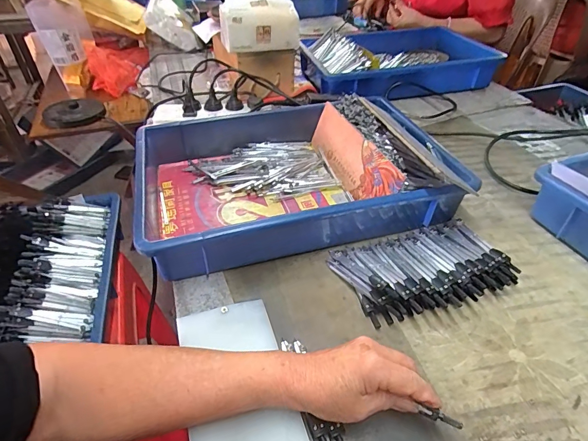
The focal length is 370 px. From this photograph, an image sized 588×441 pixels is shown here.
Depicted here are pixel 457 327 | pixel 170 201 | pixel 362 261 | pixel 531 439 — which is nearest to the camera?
pixel 531 439

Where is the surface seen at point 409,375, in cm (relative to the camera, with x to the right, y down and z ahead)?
(9.2, 12.4, 29.1)

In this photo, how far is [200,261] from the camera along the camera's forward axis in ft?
1.370

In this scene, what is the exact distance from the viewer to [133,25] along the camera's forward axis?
1.014m

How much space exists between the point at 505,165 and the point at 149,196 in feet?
1.888

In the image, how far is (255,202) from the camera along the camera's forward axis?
0.544 m

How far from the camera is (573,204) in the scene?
0.448 metres

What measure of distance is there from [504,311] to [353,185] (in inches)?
9.94

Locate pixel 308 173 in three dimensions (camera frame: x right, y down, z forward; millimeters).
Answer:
(23, -74, 581)

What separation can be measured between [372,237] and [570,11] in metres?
1.709

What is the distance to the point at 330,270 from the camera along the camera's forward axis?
45.2 cm

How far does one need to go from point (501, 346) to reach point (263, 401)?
254mm

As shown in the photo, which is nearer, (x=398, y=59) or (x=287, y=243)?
(x=287, y=243)

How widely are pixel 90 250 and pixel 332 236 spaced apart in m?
0.415

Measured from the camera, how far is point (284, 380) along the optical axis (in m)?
0.293

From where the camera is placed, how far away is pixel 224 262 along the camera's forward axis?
43.6cm

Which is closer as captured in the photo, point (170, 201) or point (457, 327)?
point (457, 327)

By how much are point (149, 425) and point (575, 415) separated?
1.198 feet

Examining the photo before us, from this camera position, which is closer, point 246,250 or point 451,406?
point 451,406

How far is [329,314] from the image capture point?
0.408 metres

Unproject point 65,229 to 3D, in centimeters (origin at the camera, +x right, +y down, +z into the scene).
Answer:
(-38.6, 1.5, 61.7)

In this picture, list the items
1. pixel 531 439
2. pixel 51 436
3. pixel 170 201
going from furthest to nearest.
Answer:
pixel 170 201 > pixel 531 439 > pixel 51 436

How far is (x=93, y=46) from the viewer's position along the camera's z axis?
1.002 meters
